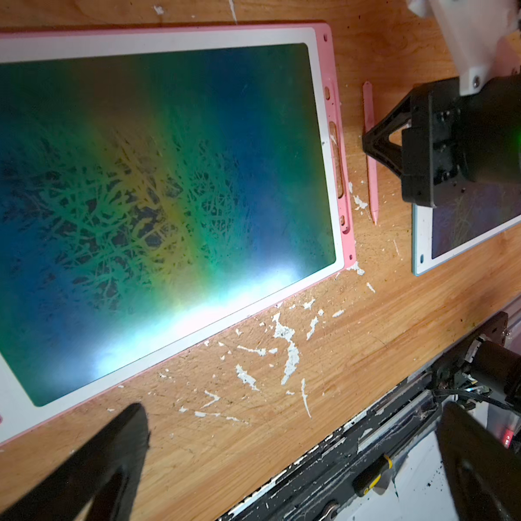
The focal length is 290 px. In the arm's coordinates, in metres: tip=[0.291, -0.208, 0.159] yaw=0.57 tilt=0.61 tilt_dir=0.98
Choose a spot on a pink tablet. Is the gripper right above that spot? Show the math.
Pink tablet: at (110, 198)
Where the gripper would land: (186, 289)
Gap right in the picture ≈ -0.039 m
Gap up in the picture ≈ 0.062 m
Picture right, in the arm's axes = (cos(yaw), sin(yaw)) = (cos(0.57), sin(0.57)) = (0.842, 0.540)
Picture up, in the arm's axes = (-sin(yaw), cos(yaw)) = (-0.540, 0.842)
Move = gap right · picture right + gap up · picture up = -0.039 · (0.842, 0.540) + 0.062 · (-0.540, 0.842) = (-0.066, 0.031) m
Goal = tip + move = (0.291, -0.208) + (-0.066, 0.031) = (0.225, -0.177) m
Distance to move = √((-0.066)² + 0.031²) = 0.073 m
Lined up (within 0.02 m)? 0.073 ≥ 0.02, so no
